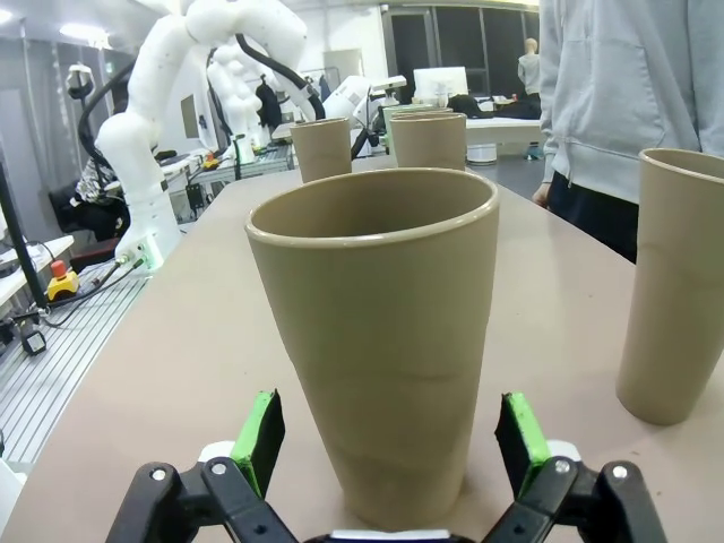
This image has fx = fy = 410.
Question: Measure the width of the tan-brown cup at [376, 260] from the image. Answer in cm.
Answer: 7.2 centimeters, roughly.

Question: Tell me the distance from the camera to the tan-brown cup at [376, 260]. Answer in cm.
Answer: The camera is 10.7 centimeters from the tan-brown cup at [376, 260].

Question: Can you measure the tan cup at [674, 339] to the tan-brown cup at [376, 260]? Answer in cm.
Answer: Just about 19.1 centimeters.

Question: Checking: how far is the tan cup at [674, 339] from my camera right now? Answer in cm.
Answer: It's roughly 18.2 centimeters from the lens.

